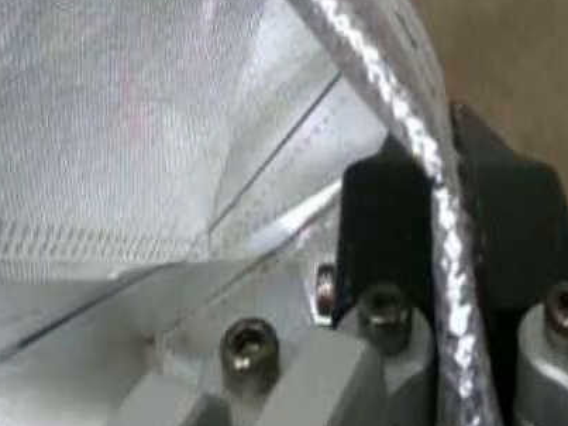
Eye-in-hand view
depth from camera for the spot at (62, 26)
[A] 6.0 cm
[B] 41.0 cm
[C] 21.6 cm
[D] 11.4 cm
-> C
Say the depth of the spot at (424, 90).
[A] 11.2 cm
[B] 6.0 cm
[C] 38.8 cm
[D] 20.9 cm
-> A
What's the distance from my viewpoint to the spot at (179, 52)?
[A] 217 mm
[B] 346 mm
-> A
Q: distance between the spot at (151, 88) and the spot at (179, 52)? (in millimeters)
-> 15 mm.
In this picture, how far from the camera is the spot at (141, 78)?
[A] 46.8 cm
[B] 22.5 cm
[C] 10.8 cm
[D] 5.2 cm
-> B
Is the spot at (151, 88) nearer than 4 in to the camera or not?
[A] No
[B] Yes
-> A
